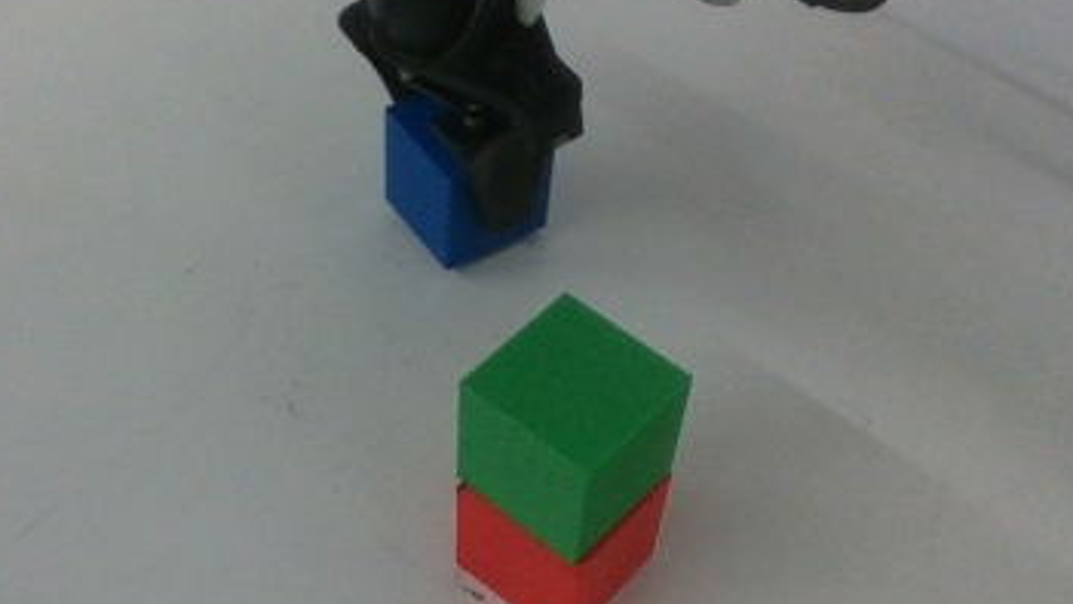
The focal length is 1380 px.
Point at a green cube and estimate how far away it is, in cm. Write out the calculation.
Location: (574, 397)
Opposite edges: (503, 508), (633, 337)
Apparent size = √((633 - 503)² + (508 - 337)²) = 215 px
True size ≈ 6.7 cm
Distance from the camera = focal length × true size / apparent size = 1380 × 6.7 / 215 = 43.0 cm
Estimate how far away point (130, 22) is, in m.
0.68
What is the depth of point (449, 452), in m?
0.52
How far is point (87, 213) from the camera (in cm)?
59.7
